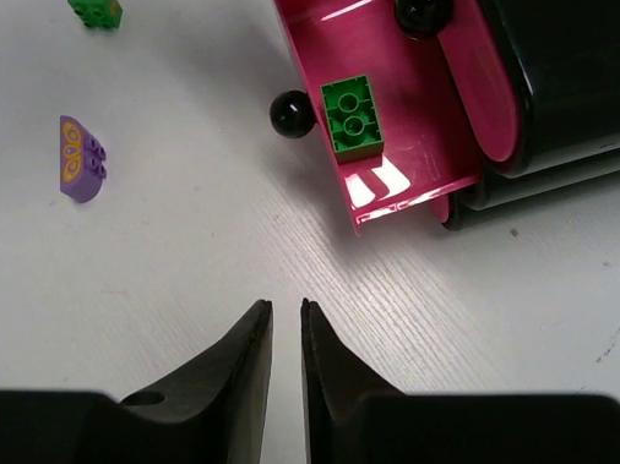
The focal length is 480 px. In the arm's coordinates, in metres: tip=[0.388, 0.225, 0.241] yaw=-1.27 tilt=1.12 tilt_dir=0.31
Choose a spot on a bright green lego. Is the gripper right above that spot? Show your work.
Bright green lego: pixel (92, 0)
Where the gripper would land: (307, 349)
Error right in the picture ≈ -0.180 m
Error up in the picture ≈ 0.283 m
Picture right, in the arm's axes = (cos(yaw), sin(yaw)) = (cos(-1.27), sin(-1.27)) = (0.296, -0.955)
Picture up, in the arm's axes = (-sin(yaw), cos(yaw)) = (0.955, 0.296)
Move = error right · picture right + error up · picture up = -0.180 · (0.296, -0.955) + 0.283 · (0.955, 0.296) = (0.217, 0.256) m
New position = tip + move = (0.388, 0.225) + (0.217, 0.256) = (0.605, 0.481) m
Length of the move = √(0.217² + 0.256²) = 0.336 m
Lined up (within 0.02 m)? 0.336 ≥ 0.02, so no
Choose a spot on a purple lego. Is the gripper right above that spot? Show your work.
Purple lego: pixel (81, 157)
Where the gripper would land: (307, 349)
Error right in the picture ≈ -0.175 m
Error up in the picture ≈ 0.144 m
Picture right, in the arm's axes = (cos(yaw), sin(yaw)) = (cos(-1.27), sin(-1.27)) = (0.296, -0.955)
Picture up, in the arm's axes = (-sin(yaw), cos(yaw)) = (0.955, 0.296)
Move = error right · picture right + error up · picture up = -0.175 · (0.296, -0.955) + 0.144 · (0.955, 0.296) = (0.086, 0.210) m
New position = tip + move = (0.388, 0.225) + (0.086, 0.210) = (0.474, 0.435) m
Length of the move = √(0.086² + 0.210²) = 0.227 m
Lined up (within 0.02 m)? 0.227 ≥ 0.02, so no
